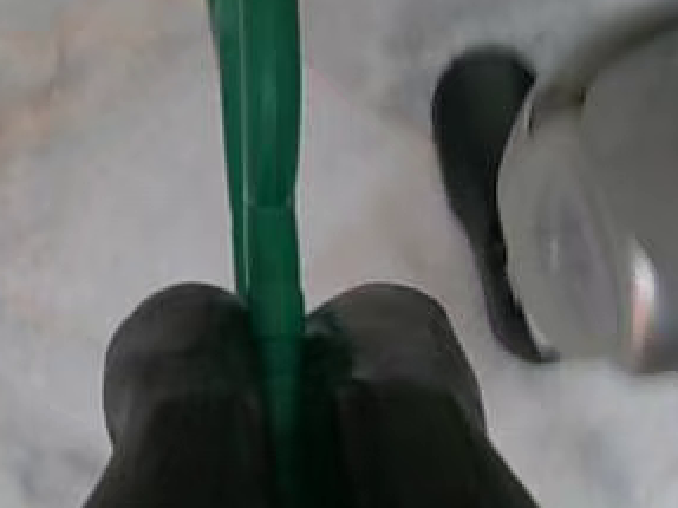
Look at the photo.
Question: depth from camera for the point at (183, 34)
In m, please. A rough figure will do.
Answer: 0.62 m

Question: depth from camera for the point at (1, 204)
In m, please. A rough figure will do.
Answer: 0.63 m

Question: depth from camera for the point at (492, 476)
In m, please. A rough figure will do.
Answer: 0.07 m

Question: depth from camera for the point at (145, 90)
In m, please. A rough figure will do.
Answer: 0.63 m

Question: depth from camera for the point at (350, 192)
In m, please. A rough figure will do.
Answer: 0.64 m

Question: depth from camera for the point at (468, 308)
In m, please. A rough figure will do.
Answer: 0.62 m

